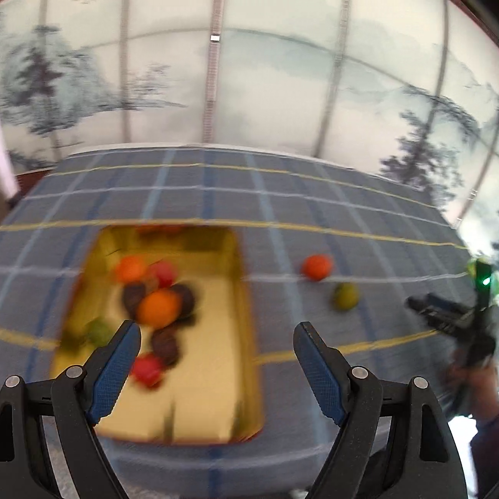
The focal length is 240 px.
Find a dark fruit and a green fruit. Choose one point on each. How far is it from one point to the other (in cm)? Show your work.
Dark fruit: at (164, 345), depth ~ 20.6 cm
Green fruit: at (98, 333), depth ~ 19.6 cm
Offset in the image plane ~ 6.4 cm
Depth offset = 20.6 - 19.6 = 1.0 cm
Straight-line distance = sqrt(offset in the image plane**2 + depth offset**2) = sqrt(6.4**2 + 1.0**2) = 6.5 cm
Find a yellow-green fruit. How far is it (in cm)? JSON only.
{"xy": [346, 297], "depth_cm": 25.3}
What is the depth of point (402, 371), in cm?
20.6
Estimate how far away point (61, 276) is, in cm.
27.4
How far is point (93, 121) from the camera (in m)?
0.980
